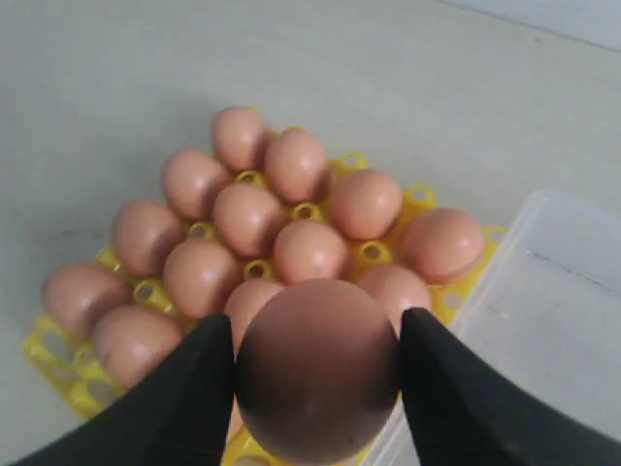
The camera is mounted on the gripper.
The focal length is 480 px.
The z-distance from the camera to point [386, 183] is 26.2 centimetres.
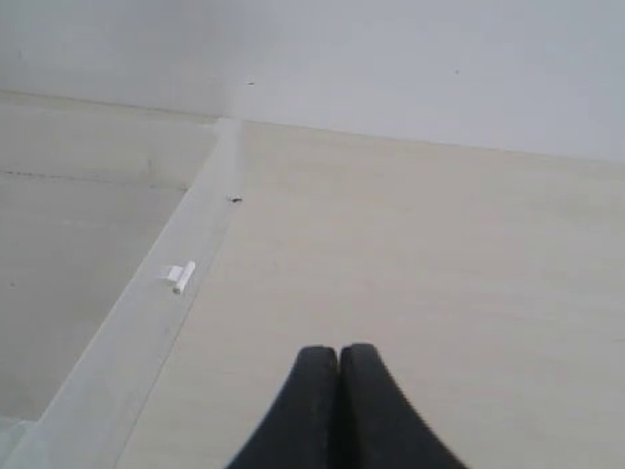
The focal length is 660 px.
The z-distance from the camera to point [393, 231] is 53.5 centimetres.
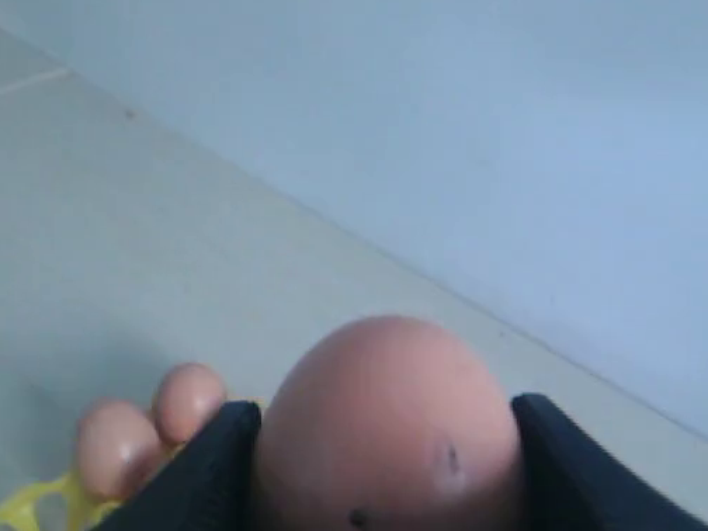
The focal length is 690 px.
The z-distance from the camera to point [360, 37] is 51.2 centimetres.
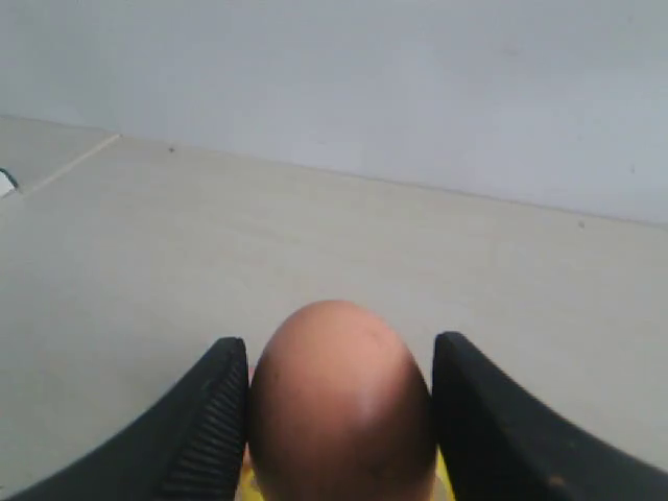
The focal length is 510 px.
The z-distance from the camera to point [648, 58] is 28.8 centimetres.
